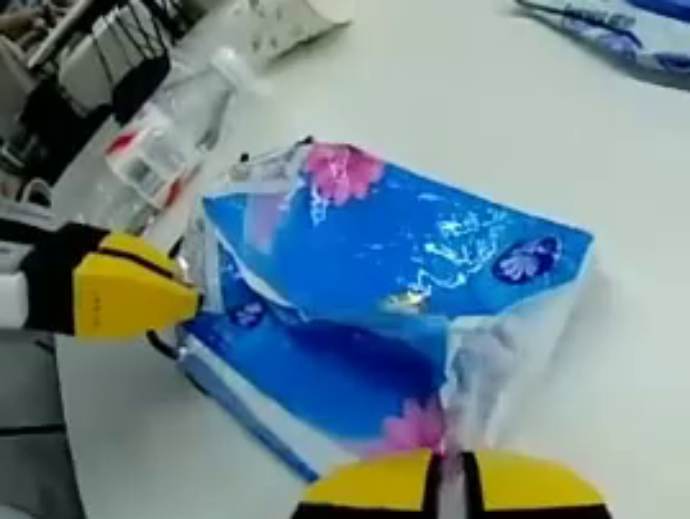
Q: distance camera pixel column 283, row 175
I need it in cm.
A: 21 cm.
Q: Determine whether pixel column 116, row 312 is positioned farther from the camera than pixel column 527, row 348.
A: Yes.
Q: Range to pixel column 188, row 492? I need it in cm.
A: 20 cm.
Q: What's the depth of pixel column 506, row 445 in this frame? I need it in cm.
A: 14 cm.
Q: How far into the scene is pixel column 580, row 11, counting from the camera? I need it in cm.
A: 20 cm.
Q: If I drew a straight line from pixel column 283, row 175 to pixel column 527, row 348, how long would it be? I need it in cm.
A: 11 cm.
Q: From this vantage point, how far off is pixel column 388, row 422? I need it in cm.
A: 15 cm.
